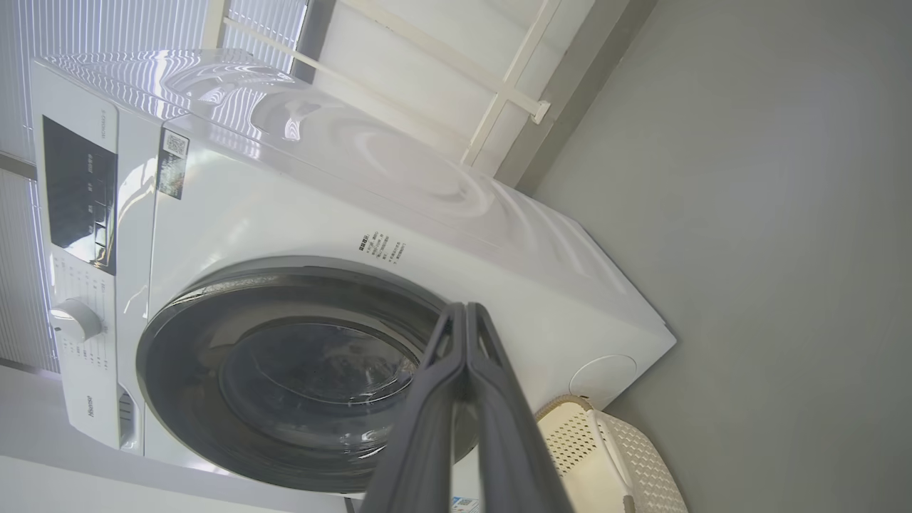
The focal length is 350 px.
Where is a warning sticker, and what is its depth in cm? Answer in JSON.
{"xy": [378, 244], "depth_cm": 37.3}
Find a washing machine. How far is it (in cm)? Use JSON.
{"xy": [267, 236], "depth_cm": 35.8}
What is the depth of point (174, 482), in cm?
146.4
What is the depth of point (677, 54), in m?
0.732
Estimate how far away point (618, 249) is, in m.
0.689
